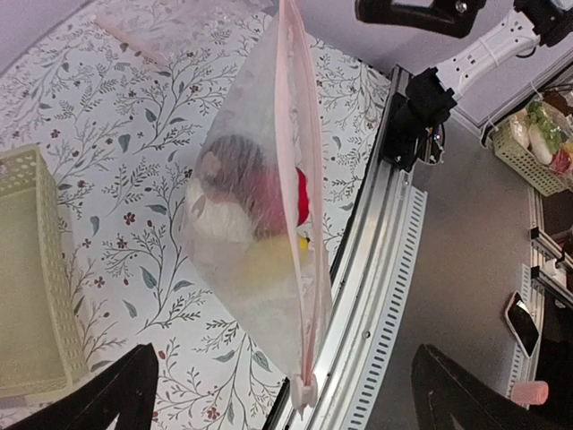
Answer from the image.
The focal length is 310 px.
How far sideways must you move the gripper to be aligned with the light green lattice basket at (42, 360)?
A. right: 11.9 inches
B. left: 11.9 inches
B
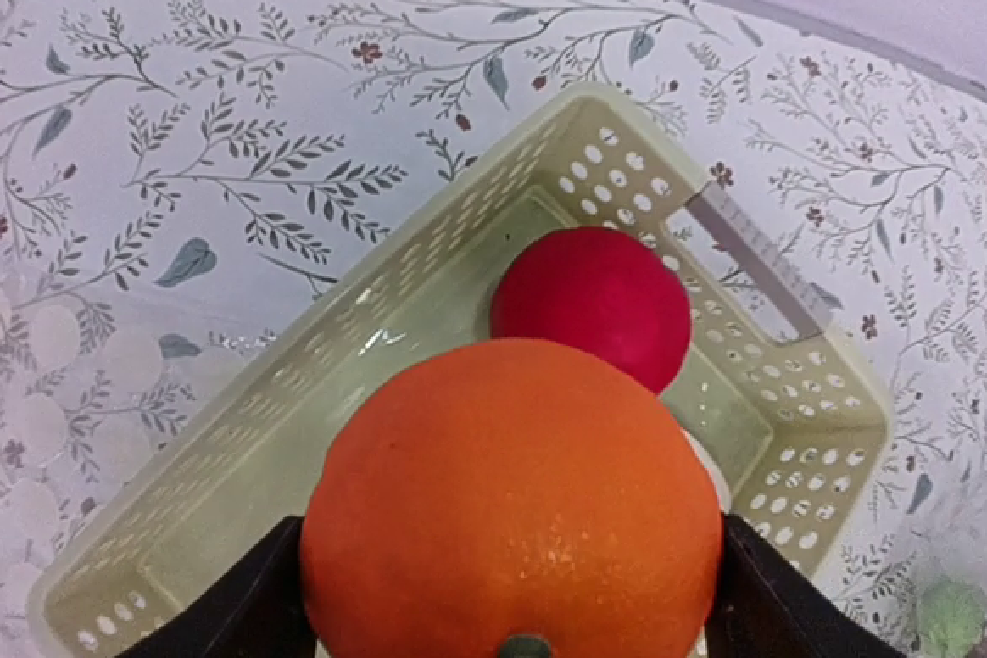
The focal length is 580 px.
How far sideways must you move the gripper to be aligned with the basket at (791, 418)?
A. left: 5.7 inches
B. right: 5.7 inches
B
